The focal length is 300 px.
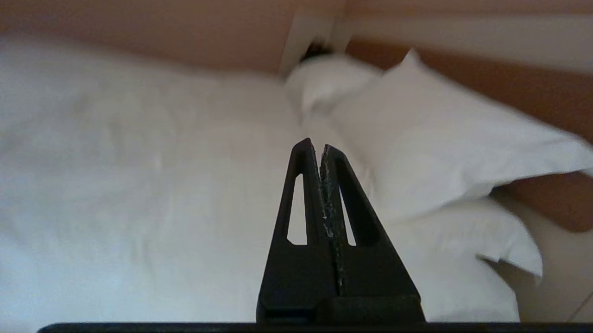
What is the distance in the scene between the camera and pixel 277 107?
1.32 m

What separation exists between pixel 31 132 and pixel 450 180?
102.9 centimetres

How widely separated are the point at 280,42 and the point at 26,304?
247.0 cm

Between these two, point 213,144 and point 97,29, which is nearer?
point 213,144

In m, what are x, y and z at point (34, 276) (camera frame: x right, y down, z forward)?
(-0.385, 0.159, 0.435)

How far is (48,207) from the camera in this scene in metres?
0.54

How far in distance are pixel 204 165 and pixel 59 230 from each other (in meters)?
0.28

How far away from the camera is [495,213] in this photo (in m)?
0.76

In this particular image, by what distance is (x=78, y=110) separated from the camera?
3.102 ft

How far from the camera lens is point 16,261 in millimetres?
443

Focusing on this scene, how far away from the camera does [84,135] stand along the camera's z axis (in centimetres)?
82.2

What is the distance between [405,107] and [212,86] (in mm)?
1001

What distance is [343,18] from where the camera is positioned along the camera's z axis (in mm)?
2282

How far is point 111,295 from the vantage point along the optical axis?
44.0 cm

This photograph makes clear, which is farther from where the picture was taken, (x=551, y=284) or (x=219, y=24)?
(x=219, y=24)

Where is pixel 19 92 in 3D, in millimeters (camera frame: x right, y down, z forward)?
(-862, -236, 921)

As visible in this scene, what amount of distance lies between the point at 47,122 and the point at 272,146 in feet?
2.06

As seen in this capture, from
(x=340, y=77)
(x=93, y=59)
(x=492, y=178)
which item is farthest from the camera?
(x=93, y=59)

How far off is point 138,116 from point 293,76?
3.133 ft

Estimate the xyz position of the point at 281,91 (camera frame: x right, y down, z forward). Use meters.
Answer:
(-0.086, -0.412, 1.613)

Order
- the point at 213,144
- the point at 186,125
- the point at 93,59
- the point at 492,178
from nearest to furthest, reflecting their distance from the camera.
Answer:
the point at 492,178
the point at 213,144
the point at 186,125
the point at 93,59

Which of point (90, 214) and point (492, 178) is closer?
point (90, 214)

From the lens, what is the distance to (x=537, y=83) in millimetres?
775
